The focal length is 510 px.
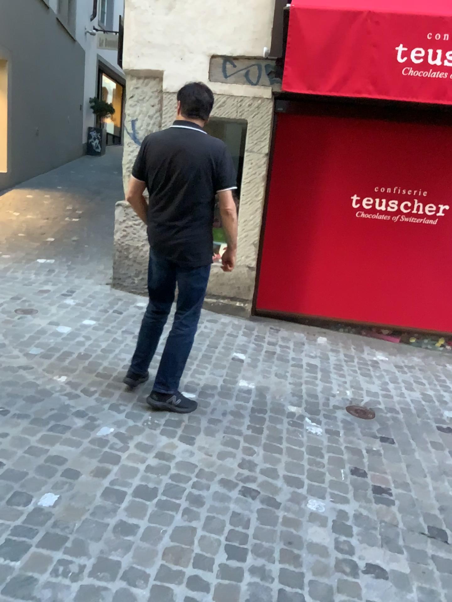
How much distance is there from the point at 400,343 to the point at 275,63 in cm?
268

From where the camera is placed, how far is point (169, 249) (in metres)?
2.63

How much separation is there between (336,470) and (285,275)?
2.51 metres

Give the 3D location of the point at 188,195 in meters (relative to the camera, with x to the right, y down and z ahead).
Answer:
(-0.18, -0.49, 2.50)

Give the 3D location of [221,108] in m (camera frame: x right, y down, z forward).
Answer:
(-0.03, -1.61, 4.37)

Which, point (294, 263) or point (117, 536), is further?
point (294, 263)

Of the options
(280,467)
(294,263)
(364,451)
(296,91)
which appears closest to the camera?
(280,467)

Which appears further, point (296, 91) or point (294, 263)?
point (294, 263)

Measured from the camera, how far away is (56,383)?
2904 mm

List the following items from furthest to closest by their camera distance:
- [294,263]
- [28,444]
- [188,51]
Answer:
[294,263]
[188,51]
[28,444]

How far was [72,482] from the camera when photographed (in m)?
2.04

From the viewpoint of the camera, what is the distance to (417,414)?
3289 mm

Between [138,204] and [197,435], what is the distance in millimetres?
1254

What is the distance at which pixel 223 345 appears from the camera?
12.8ft

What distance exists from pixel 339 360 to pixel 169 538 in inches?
99.1

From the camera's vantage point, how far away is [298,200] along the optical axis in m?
4.61

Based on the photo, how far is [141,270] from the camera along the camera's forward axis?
476 centimetres

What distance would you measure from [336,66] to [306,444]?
2.51 metres

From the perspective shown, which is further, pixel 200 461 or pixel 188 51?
pixel 188 51

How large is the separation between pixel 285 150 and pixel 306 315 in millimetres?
1535

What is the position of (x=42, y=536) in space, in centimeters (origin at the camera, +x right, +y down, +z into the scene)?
(-62, 83, 172)

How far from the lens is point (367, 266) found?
4656 millimetres

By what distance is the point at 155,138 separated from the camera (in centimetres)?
253
